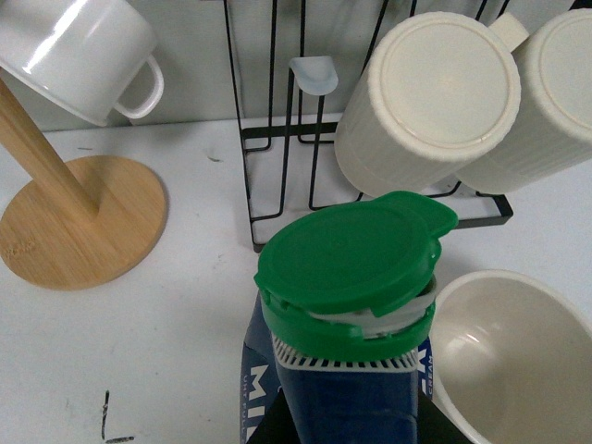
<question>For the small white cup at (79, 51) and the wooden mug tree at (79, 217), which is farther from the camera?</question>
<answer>That would be the wooden mug tree.</answer>
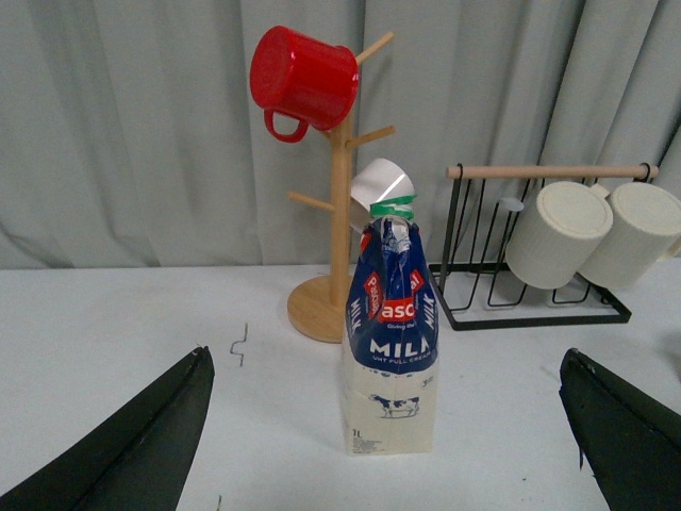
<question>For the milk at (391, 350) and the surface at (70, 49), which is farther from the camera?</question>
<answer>That would be the surface at (70, 49).</answer>
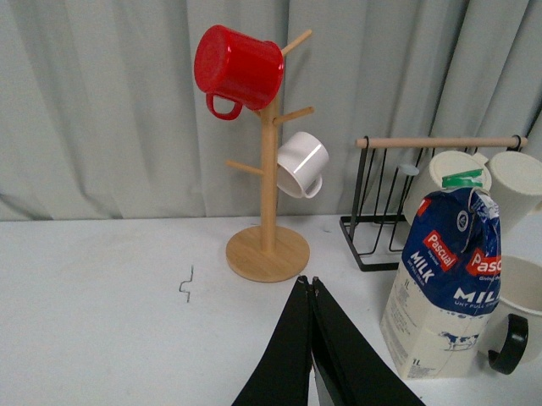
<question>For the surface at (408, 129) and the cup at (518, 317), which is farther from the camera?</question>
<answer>That would be the surface at (408, 129).</answer>
